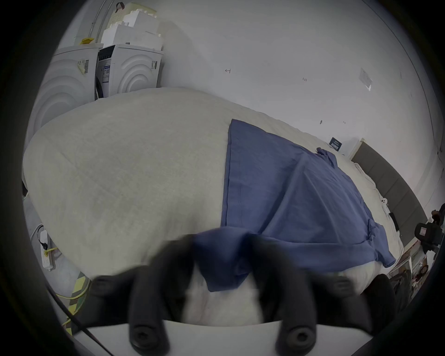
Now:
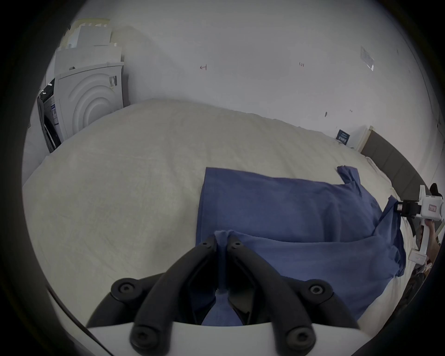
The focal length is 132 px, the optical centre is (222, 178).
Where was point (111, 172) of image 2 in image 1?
[176, 110]
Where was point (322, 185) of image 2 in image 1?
[299, 146]
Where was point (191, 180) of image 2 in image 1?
[224, 121]
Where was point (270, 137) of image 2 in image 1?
[269, 123]
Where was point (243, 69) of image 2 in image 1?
[258, 77]
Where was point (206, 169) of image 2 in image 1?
[232, 120]
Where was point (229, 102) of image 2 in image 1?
[243, 101]
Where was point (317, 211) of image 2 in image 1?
[292, 148]
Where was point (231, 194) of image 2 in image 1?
[245, 128]
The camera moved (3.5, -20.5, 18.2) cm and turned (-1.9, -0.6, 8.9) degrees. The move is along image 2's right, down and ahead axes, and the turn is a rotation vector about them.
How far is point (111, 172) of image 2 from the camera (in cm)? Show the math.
In image 1: (176, 110)
Lens distortion: too large to triangulate
Depth ≈ 20.3 cm
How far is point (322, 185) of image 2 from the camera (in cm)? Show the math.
In image 1: (299, 146)
Lens distortion: too large to triangulate
Depth ≈ 26.3 cm
